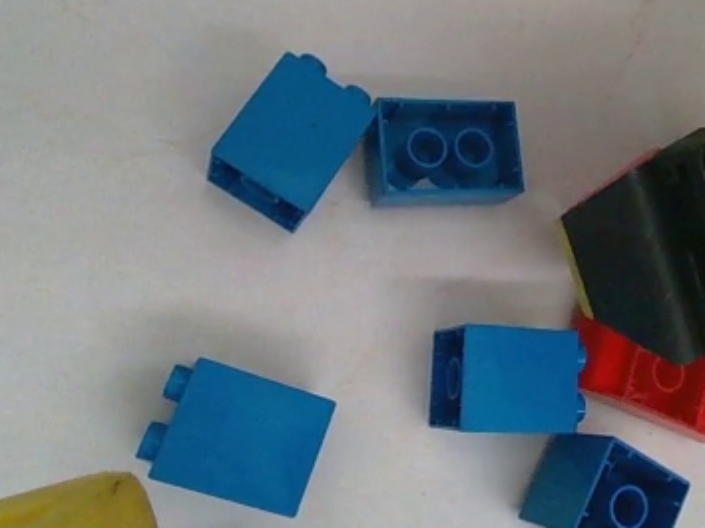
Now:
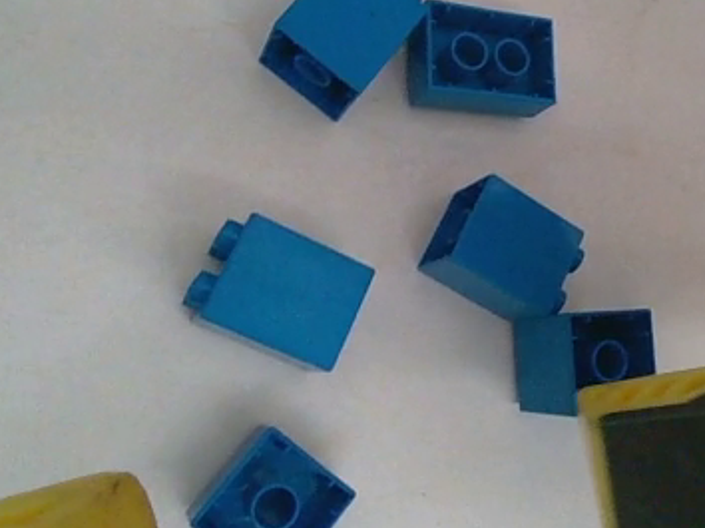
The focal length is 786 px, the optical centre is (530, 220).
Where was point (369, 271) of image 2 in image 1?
[329, 404]
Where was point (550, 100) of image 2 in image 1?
[519, 189]
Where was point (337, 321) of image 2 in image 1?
[297, 463]
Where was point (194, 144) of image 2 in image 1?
[142, 276]
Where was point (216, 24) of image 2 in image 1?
[158, 145]
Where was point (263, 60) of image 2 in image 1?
[210, 178]
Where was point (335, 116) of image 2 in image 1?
[291, 228]
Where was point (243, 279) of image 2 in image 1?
[194, 429]
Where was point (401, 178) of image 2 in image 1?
[367, 284]
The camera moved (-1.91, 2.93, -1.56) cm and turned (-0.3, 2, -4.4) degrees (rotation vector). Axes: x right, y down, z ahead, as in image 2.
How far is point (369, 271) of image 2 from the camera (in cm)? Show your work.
Match in image 1: (329, 404)
Lens distortion: small
Without the rotation = (329, 404) rotated by (0.3, -2, 4.4) degrees = (286, 384)
Disparity in y = 384 - 271 = 113 px
Pixels from centre = 384 - 220 = 164 px
Depth = (focal length * move down - pixels from centre * move ahead) / disparity = (786 * 2.93 - 164 * (-1.56)) / 113 = (2302.98 - (-255.84)) / 113 = 2558.82 / 113 = 22.6 cm
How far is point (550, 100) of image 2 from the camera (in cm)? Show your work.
Match in image 1: (519, 189)
Lens distortion: small
Without the rotation = (519, 189) rotated by (0.3, -2, 4.4) degrees = (494, 183)
Disparity in y = 183 - 100 = 83 px
Pixels from centre = 183 - 220 = -37 px
Depth = (focal length * move down - pixels from centre * move ahead) / disparity = (786 * 2.93 - (-37) * (-1.56)) / 83 = (2302.98 - 57.72) / 83 = 2245.26 / 83 = 27.1 cm
